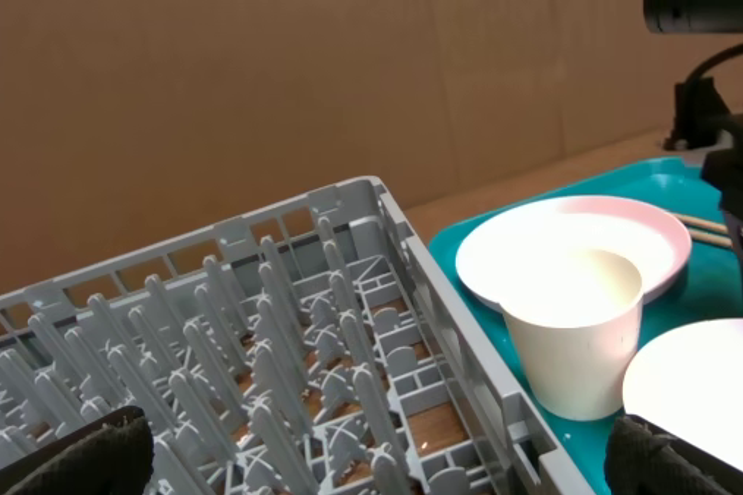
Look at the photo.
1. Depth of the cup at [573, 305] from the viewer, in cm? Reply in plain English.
In camera coordinates, the cup at [573, 305] has a depth of 28.2 centimeters.
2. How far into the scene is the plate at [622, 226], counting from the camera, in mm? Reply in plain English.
In camera coordinates, the plate at [622, 226] has a depth of 420 millimeters.
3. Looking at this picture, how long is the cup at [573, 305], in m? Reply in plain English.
Tip to tip, the cup at [573, 305] measures about 0.099 meters.
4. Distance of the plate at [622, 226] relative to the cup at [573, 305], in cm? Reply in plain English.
The actual distance between the cup at [573, 305] and the plate at [622, 226] is close to 18.0 centimeters.
